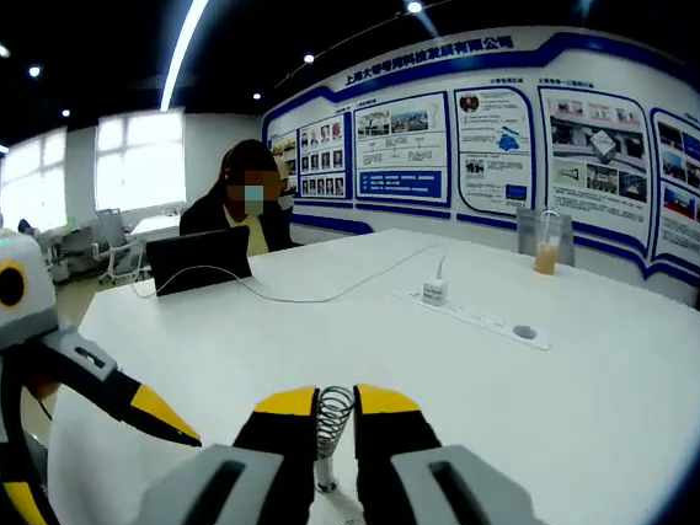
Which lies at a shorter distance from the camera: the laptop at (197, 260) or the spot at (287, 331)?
The spot at (287, 331), it seems.
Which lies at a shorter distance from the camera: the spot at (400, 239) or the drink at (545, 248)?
The drink at (545, 248), it seems.
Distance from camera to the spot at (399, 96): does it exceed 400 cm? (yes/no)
No
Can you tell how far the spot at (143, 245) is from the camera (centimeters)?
Depth: 150.0 cm.
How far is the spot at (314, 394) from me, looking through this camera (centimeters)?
Roughly 9.2 cm.
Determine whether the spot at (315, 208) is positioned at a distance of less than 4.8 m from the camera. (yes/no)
Yes
